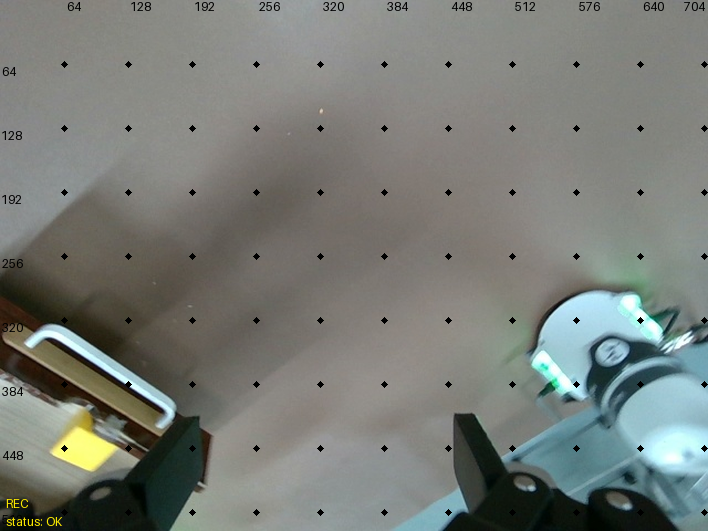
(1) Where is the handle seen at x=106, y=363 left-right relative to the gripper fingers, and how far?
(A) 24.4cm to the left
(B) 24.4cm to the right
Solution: A
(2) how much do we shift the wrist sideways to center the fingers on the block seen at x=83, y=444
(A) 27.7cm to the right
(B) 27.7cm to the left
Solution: B
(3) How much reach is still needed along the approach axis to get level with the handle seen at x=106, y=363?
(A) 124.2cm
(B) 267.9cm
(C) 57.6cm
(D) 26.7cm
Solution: D
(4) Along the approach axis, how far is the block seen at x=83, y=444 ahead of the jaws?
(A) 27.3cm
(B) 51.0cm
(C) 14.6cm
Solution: A
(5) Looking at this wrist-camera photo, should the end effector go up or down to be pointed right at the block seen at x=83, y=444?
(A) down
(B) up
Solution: A
